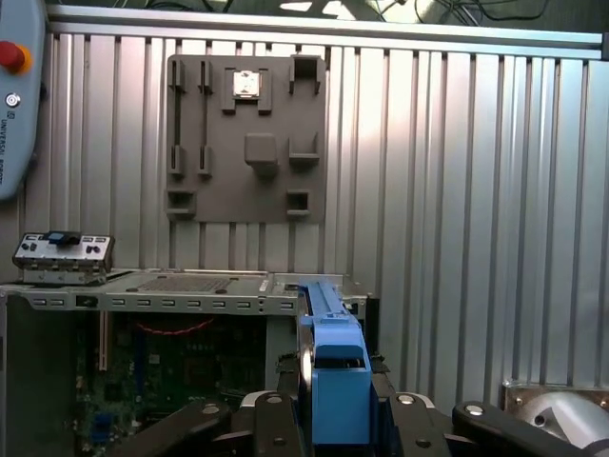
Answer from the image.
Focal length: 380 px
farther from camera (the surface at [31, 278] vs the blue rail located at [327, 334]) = surface at [31, 278]
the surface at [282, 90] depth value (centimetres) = 49.3
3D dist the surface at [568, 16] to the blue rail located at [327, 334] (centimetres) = 176.4
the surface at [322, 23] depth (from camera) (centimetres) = 50.2
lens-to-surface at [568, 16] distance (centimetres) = 136.7
